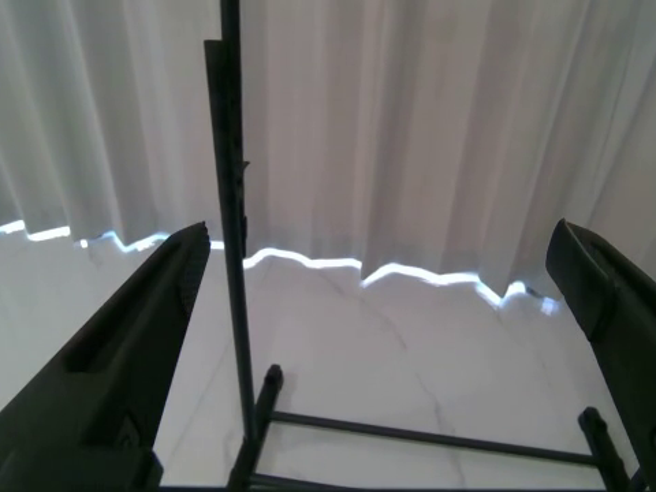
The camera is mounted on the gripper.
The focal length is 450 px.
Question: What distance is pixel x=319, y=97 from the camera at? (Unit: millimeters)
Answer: 1200 millimeters.

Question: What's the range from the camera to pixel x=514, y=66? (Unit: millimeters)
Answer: 1082 millimeters.

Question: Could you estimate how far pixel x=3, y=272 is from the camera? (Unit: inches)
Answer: 52.8 inches.

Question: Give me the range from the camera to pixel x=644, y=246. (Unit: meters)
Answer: 1.237 meters.

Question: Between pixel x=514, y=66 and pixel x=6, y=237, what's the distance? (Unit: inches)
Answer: 64.6 inches.

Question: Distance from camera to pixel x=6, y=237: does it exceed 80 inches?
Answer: No.

